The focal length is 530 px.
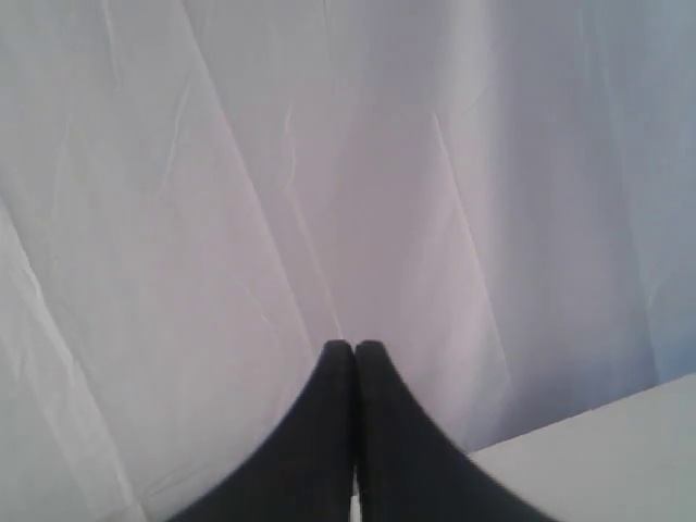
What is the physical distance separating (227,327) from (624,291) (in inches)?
16.81

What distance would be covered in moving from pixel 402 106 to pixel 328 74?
0.07 m

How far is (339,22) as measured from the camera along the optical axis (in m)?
0.47

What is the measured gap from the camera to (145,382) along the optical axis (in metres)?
0.52

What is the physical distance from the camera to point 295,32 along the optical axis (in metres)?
0.47

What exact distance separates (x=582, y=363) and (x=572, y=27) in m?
0.35

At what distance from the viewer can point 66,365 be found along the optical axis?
0.51 m

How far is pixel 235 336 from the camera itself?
0.53 metres

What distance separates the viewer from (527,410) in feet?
1.99

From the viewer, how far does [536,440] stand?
60.8 centimetres

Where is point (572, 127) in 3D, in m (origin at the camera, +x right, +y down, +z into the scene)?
(0.227, -0.109, 0.540)

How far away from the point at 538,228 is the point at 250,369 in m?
0.33

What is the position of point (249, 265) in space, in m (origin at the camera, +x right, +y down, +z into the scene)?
(-0.093, 0.028, 0.515)

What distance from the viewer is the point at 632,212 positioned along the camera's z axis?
0.57m

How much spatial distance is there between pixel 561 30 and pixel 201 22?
0.33 m

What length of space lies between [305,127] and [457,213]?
174 millimetres

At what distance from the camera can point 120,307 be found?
0.51 m

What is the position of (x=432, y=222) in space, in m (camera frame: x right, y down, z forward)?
(0.086, -0.014, 0.535)
